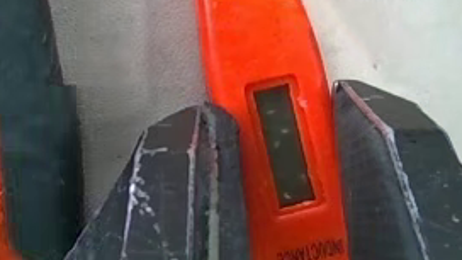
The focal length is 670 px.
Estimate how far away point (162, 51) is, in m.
0.11
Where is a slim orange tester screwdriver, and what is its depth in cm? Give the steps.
Position in the image: (259, 48)
Edges: (206, 74), (318, 48)
Size in pixels = √((318 − 206)² + (74 − 48)²) = 115 px
True size ≈ 1.7 cm
Distance = focal length × true size ÷ size in pixels = 670 × 1.7 ÷ 115 = 9.9 cm
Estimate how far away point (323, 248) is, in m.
0.10
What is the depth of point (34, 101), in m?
0.08
